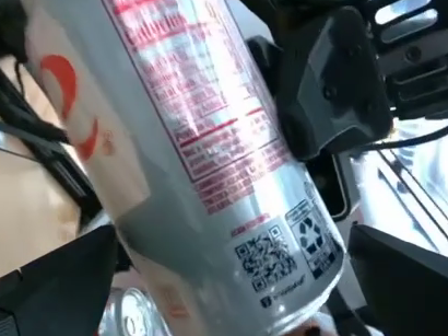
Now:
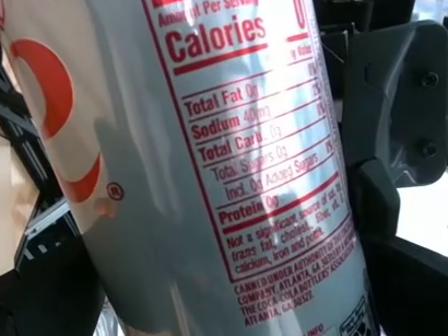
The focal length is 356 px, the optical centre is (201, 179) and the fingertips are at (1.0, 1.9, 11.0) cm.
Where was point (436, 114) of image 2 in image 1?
[369, 77]
